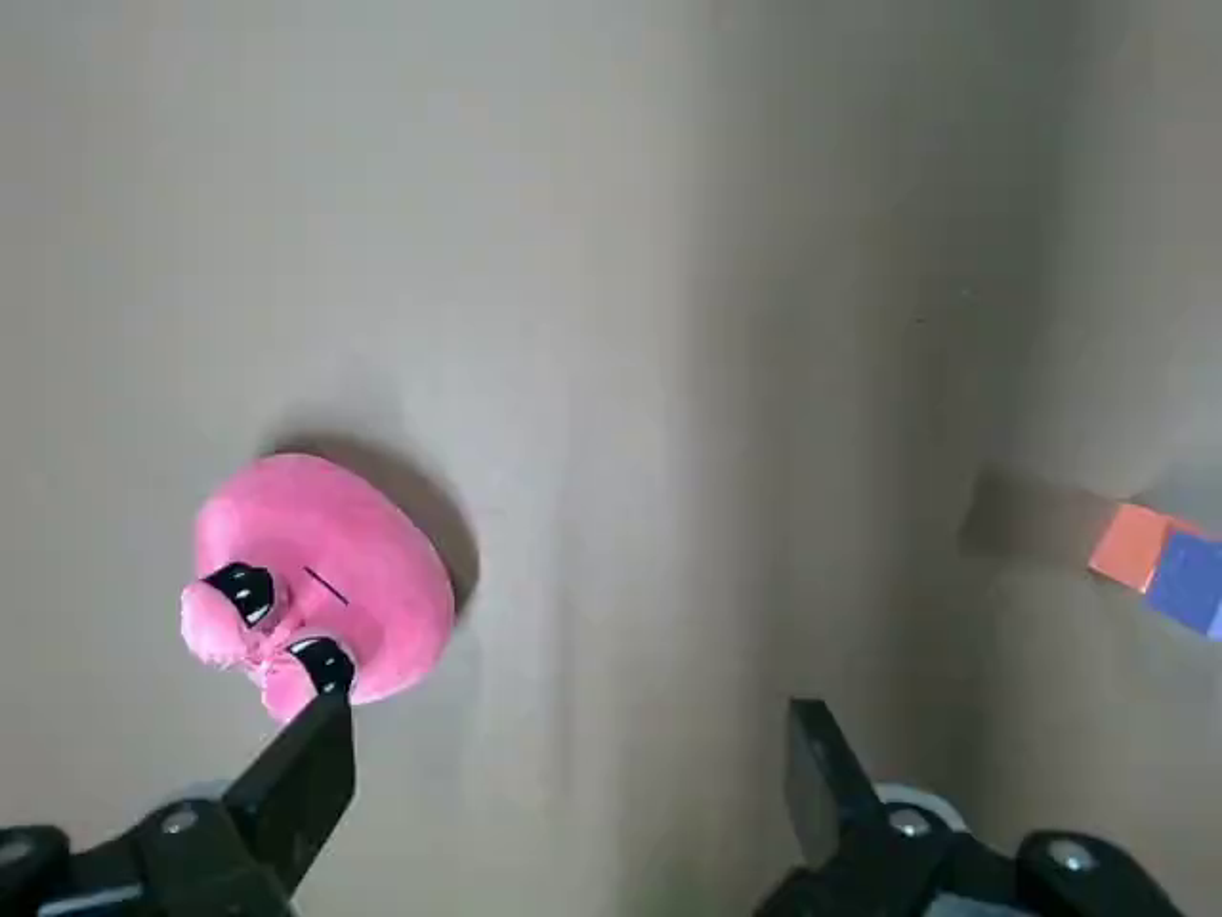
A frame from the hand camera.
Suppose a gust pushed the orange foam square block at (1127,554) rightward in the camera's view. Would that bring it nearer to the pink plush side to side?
no
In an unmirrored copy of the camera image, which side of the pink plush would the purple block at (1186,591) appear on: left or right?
right
